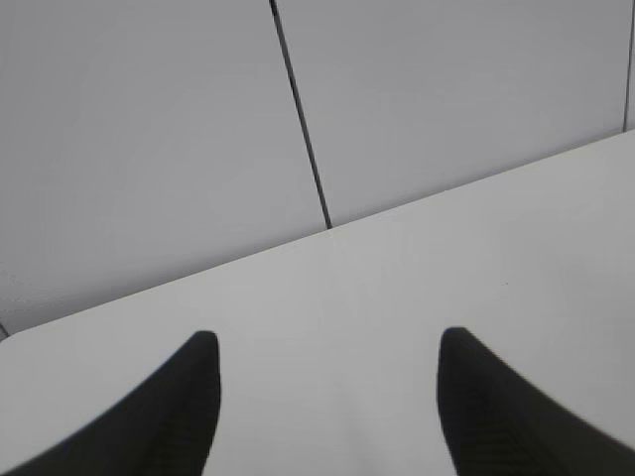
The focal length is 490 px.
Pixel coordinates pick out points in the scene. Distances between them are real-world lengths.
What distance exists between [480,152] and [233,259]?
1.031 ft

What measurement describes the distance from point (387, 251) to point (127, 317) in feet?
0.88

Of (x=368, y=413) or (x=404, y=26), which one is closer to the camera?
(x=368, y=413)

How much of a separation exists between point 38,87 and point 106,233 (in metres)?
0.15

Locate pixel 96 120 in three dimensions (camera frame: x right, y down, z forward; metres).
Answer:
(-0.204, -0.094, 0.454)

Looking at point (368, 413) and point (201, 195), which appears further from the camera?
point (201, 195)

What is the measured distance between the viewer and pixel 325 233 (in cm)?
53.5

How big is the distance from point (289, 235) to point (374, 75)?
197mm

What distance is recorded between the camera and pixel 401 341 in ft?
1.22

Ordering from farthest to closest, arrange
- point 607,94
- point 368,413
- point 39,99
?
1. point 607,94
2. point 39,99
3. point 368,413

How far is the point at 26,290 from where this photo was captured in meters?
0.51

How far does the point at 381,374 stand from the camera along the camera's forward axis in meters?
0.35

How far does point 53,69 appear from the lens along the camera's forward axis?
426 millimetres

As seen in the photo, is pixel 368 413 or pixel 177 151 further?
pixel 177 151

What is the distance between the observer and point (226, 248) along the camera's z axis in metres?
0.55

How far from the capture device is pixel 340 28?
1.543 ft

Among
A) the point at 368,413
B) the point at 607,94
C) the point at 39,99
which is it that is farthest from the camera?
the point at 607,94

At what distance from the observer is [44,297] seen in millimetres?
514

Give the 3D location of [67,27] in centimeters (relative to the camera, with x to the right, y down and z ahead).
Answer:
(-21.0, -16.4, 41.4)

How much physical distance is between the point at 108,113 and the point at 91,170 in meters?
0.06

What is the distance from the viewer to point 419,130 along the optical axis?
54.3 centimetres

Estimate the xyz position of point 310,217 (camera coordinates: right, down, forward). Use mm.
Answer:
(-9, -5, 554)

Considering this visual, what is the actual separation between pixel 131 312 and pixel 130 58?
24.7cm
